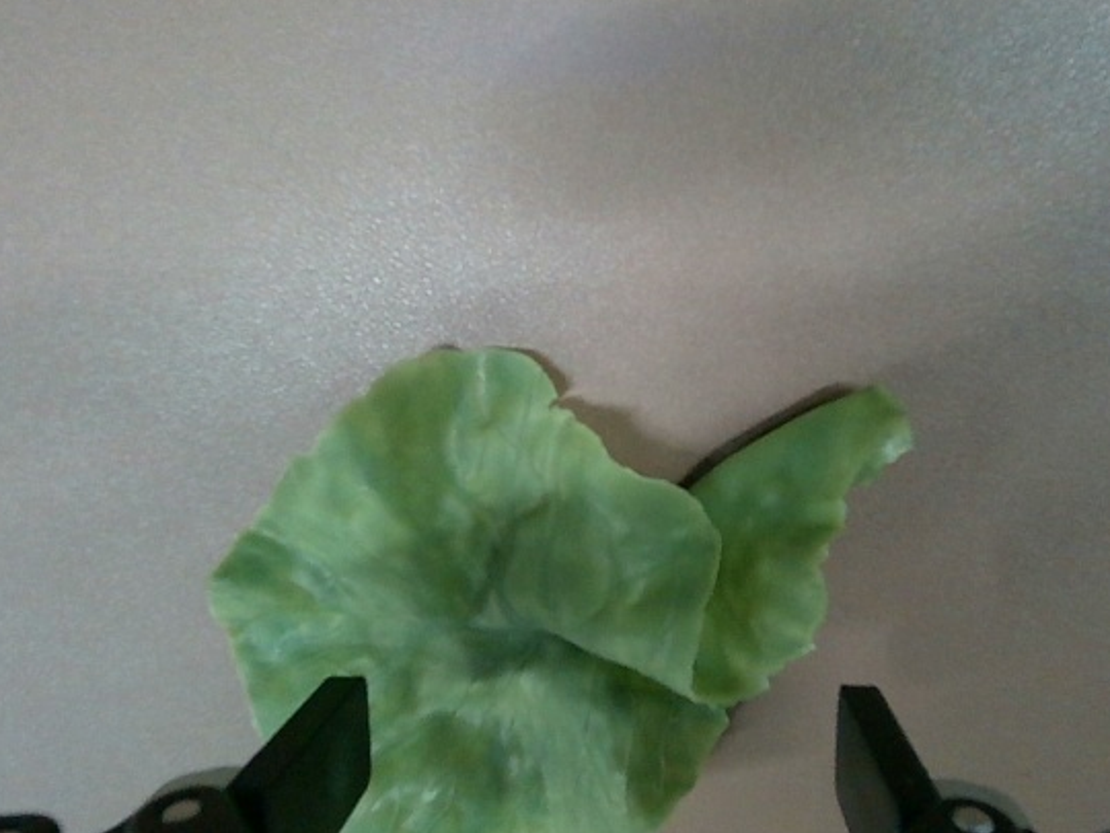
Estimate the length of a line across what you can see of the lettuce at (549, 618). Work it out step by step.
Physical size ≈ 12.3 cm
Edges: (212, 581), (811, 647)
Size in pixels = √((811 - 212)² + (647 - 581)²) = 603 px
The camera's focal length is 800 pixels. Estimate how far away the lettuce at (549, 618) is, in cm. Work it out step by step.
Depth = focal length · physical size / size in pixels = 800 · 12.3 / 603 = 16.3 cm
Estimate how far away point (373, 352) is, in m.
0.155
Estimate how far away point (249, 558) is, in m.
0.165
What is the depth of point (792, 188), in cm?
14.4
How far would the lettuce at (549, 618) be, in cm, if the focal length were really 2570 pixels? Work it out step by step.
Depth = focal length · physical size / size in pixels = 2570 · 12.3 / 603 = 52.4 cm
